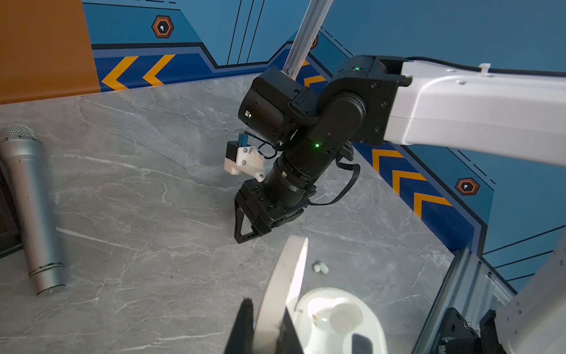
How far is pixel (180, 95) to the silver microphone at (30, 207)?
distance from pixel (180, 95) to the silver microphone at (30, 207) is roughly 13.8 inches
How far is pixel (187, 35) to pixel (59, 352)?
distance from pixel (187, 35) to pixel (59, 352) is roughly 22.1 inches
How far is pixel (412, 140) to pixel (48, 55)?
distance from pixel (412, 140) to pixel (48, 55) is roughly 22.3 inches
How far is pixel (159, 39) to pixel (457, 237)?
distance from pixel (159, 39) to pixel (457, 237) is roughly 34.3 inches
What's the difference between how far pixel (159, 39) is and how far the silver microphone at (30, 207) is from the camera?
Subtracting the depth of the silver microphone at (30, 207) from that of pixel (159, 39) gives 8.4 inches.
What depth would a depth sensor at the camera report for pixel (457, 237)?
Pixel (457, 237) has a depth from the camera of 26.2 inches.
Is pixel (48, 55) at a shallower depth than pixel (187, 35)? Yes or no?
Yes
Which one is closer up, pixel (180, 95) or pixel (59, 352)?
Between pixel (180, 95) and pixel (59, 352), the one that comes first in depth is pixel (59, 352).
